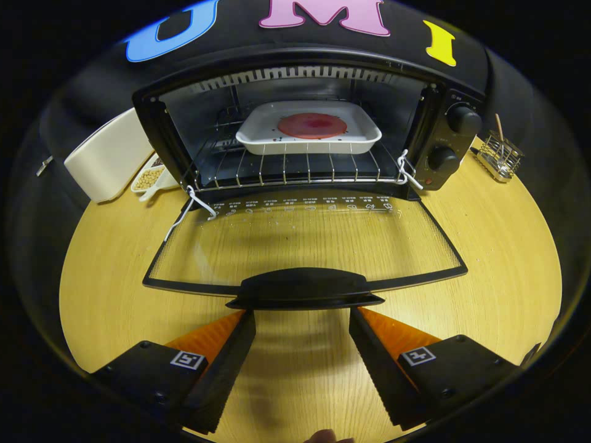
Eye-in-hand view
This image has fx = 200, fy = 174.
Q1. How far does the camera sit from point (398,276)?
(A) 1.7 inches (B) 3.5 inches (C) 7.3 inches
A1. C

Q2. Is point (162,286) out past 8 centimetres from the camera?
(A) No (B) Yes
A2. B

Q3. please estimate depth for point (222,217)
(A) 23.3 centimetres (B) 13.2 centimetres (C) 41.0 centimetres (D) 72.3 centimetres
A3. A

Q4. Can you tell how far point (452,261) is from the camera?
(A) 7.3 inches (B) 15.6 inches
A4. A

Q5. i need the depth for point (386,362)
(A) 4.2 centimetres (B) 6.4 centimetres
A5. B

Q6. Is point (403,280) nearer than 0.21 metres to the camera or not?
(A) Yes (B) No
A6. A

